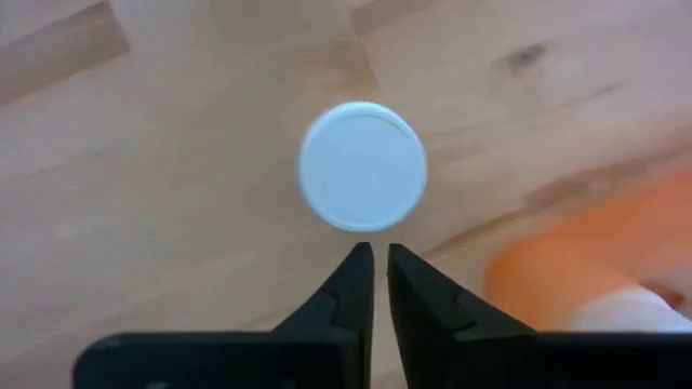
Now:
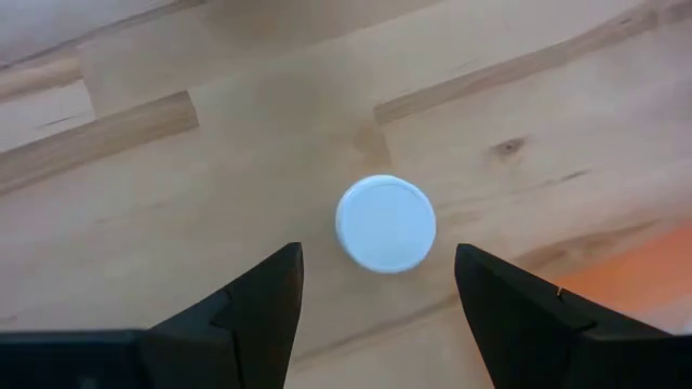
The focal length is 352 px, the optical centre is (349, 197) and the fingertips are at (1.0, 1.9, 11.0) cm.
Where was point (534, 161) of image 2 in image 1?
[555, 75]
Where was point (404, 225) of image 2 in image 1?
[383, 169]
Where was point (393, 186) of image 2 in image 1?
[367, 117]
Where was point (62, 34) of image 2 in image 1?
out of view
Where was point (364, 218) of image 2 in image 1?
[329, 163]
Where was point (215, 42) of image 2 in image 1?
out of view
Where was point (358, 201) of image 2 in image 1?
[323, 140]
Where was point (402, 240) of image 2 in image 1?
[382, 189]
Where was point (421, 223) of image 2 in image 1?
[405, 163]
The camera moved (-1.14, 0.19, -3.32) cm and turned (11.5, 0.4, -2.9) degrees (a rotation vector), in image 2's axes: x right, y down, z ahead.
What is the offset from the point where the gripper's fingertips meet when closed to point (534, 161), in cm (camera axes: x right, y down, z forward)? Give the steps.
Match in image 1: (555, 75)
Lens distortion: small
Corrected for the turn = (555, 75) rotated by (-11.5, -0.4, 2.9) degrees = (547, 160)
Parallax in x = 547 - 534 = 13 px
Pixels from centre = 547 - 349 = 198 px
Depth = (focal length × move right - pixels from centre × move ahead) / parallax = (352 × (-1.14) - 198 × (-3.32)) / 13 = (-401.28 - (-657.36)) / 13 = 256.08 / 13 = 19.7 cm
Right of the camera ≈ 10.5 cm
Down from the camera ≈ -2.1 cm
From the fingertips = (right, down, depth) - fingertips = (10.5, -2.1, 19.7) - (1.0, 1.9, 11.0) = (9.5, -4.0, 8.7) cm
Would the fingertips close on that exact spot? no
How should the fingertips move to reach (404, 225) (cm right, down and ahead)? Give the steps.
Match in image 1: (383, 169)
Lens distortion: small
Corrected for the turn = (383, 169) rotated by (-11.5, -0.4, 2.9) degrees = (380, 242)
Parallax in x = 380 - 404 = -24 px
Pixels from centre = 380 - 349 = 31 px
Depth = (focal length × move right - pixels from centre × move ahead) / parallax = (352 × (-1.14) - 31 × (-3.32)) / (-24) = (-401.28 - (-102.92)) / (-24) = -298.36 / (-24) = 12.4 cm
Right of the camera = (x - centre x) × depth / focal length = (404 - 349) × 12.4 / 352 = 1.9 cm
Down from the camera = (y - centre y) × depth / focal length = (225 - 197) × 12.4 / 352 = 1.0 cm
From the fingertips = (right, down, depth) - fingertips = (1.9, 1.0, 12.4) - (1.0, 1.9, 11.0) = (0.9, -0.9, 1.4) cm
Would the fingertips close on that exact spot? no
